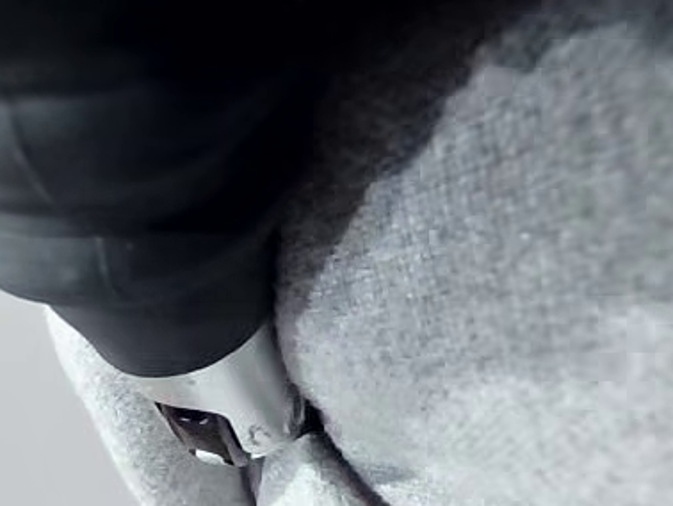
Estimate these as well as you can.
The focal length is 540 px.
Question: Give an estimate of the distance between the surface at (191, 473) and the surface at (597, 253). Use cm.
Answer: About 8.6 centimetres, straight-line.

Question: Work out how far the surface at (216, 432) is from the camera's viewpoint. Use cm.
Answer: The surface at (216, 432) sits about 8.4 centimetres away.

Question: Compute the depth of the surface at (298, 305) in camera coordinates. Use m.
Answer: It's 0.065 metres away.

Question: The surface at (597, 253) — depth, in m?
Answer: Around 0.042 metres.

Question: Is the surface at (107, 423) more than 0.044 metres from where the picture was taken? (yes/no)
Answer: Yes

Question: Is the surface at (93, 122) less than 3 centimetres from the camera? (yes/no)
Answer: No

